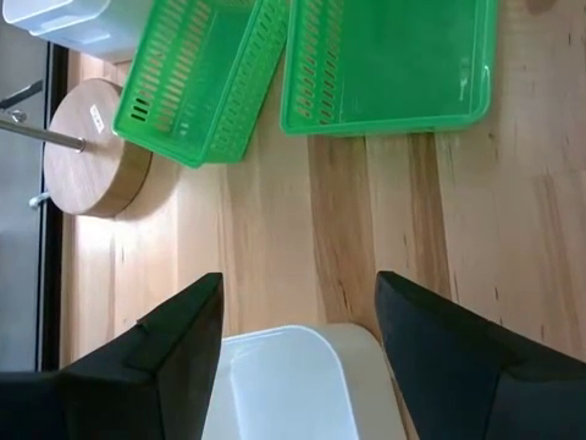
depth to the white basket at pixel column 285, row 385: 29 centimetres
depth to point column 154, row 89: 34 centimetres
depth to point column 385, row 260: 26 centimetres
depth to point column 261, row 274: 31 centimetres
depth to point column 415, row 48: 27 centimetres
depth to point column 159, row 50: 33 centimetres
